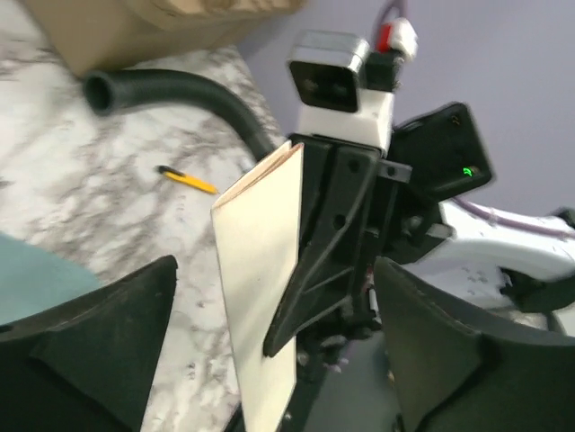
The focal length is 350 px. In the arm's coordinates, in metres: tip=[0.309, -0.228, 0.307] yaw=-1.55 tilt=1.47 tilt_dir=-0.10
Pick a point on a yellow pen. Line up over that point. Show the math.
Yellow pen: at (171, 173)
Going straight down, the gripper lands at: (257, 270)
Gap right in the picture ≈ 0.097 m (as if seen from straight overhead; perspective puts the point's pixel left of the landing spot)
Gap up in the picture ≈ 0.255 m
Picture right, in the arm's axes = (cos(yaw), sin(yaw)) = (cos(-1.55), sin(-1.55)) = (0.021, -1.000)
Picture up, in the arm's axes = (-sin(yaw), cos(yaw)) = (1.000, 0.021)
Move = gap right × picture right + gap up × picture up = 0.097 × (0.021, -1.000) + 0.255 × (1.000, 0.021) = (0.257, -0.092) m
Goal = tip + move = (0.309, -0.228) + (0.257, -0.092) = (0.566, -0.320) m
Distance to move = √(0.257² + (-0.092)²) = 0.273 m
Lined up before the move (within 0.02 m)? 0.273 ≥ 0.02, so no
